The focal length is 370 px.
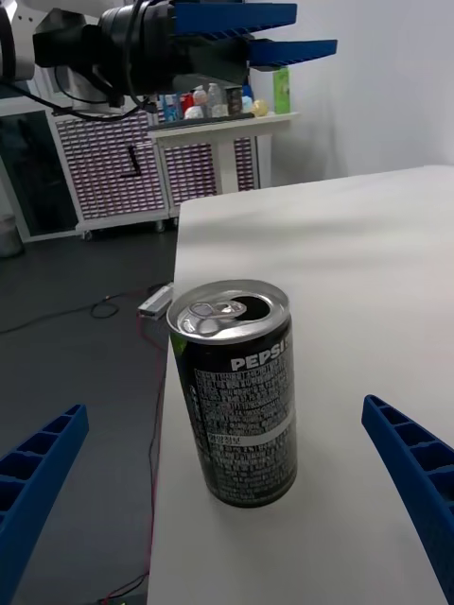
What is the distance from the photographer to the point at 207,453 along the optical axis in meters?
0.172

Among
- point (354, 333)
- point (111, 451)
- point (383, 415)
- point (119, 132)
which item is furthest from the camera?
point (119, 132)

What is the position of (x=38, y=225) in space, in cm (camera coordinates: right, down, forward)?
(-180.8, -78.2, 361.2)

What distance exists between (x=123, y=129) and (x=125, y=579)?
3.202 m

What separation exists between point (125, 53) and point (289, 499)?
41.9 centimetres

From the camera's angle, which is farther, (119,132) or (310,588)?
(119,132)

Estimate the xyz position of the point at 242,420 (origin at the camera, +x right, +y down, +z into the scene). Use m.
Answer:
(0.008, 0.047, 0.153)

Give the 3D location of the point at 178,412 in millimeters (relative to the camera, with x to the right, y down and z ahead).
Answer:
(-30, 72, 248)

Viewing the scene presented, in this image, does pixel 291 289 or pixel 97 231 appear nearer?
pixel 291 289

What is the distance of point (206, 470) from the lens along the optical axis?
0.599 ft

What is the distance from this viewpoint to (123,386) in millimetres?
1558

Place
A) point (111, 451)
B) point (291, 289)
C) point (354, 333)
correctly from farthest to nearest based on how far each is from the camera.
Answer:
point (111, 451) → point (291, 289) → point (354, 333)

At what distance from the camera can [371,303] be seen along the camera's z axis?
0.342 m

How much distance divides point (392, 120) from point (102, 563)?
1.425 meters

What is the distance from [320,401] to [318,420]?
17 millimetres

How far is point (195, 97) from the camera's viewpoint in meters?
1.570

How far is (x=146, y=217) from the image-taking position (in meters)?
3.458

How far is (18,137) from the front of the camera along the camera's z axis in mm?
3228

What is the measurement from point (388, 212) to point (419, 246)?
0.494ft

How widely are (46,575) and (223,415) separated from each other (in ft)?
3.601

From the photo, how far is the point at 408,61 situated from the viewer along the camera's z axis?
0.925m

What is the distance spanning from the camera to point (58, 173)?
338.8cm
